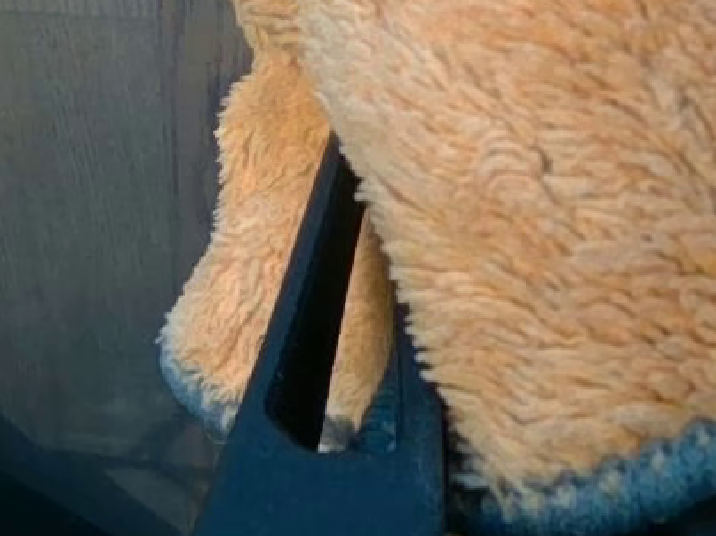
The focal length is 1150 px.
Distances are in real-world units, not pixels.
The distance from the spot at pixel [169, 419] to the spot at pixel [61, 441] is 2 in.
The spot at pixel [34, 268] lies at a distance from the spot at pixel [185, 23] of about 5 in.
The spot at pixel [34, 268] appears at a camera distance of 19 in.
